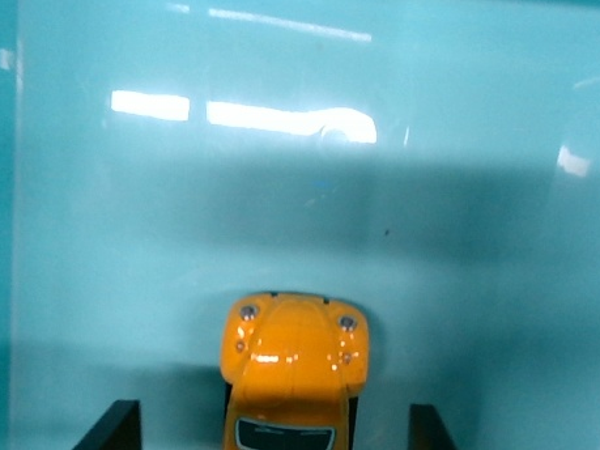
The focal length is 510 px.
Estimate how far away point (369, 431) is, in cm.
18.6
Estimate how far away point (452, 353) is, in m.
0.180
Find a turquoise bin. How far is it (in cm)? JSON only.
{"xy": [450, 130], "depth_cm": 16.7}
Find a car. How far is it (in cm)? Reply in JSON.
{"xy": [293, 359], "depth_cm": 15.5}
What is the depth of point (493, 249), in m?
0.174
